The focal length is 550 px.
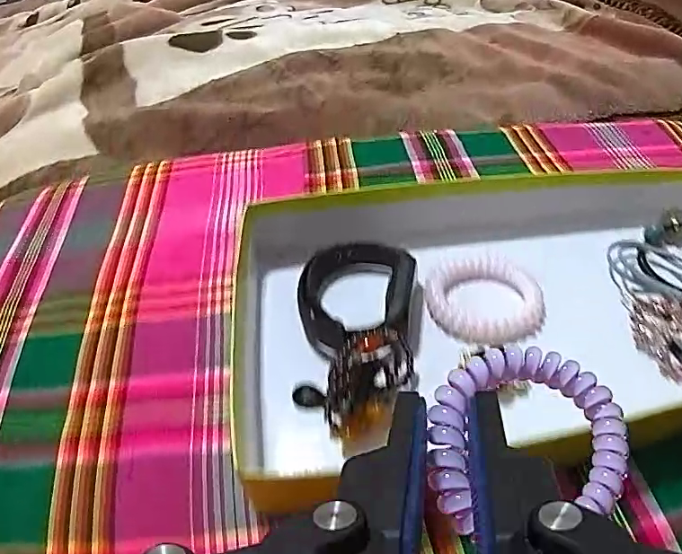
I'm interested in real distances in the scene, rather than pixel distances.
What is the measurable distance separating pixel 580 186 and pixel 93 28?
2.783 ft

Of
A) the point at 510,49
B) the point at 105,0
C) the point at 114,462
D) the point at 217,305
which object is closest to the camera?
the point at 114,462

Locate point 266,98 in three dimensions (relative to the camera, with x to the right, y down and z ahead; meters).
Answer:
(-0.088, -0.195, 0.588)

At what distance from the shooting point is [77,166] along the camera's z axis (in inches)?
20.17

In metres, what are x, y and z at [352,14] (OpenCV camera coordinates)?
(0.005, -0.403, 0.787)

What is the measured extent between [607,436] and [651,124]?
376 millimetres

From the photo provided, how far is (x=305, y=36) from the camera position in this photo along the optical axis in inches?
27.72

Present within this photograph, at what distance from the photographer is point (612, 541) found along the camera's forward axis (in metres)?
0.066

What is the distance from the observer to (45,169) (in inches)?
20.10

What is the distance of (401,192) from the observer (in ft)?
0.928

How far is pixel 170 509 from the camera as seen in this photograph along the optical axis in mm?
193

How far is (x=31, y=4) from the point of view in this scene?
1.148 metres

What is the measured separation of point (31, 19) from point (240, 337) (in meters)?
1.194

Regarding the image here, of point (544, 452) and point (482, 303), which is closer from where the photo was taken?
point (544, 452)

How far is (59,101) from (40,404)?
52.3cm

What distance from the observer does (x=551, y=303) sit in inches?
10.06

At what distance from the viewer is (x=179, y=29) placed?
2.576ft

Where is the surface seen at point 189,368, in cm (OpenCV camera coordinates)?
(-7.1, 4.1, 24.5)

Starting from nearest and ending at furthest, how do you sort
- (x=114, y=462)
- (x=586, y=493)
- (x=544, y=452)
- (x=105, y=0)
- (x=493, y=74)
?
(x=586, y=493)
(x=544, y=452)
(x=114, y=462)
(x=493, y=74)
(x=105, y=0)

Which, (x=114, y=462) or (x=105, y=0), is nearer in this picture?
(x=114, y=462)

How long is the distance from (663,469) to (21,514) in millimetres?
266

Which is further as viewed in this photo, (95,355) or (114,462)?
(95,355)

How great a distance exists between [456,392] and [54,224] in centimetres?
31.0
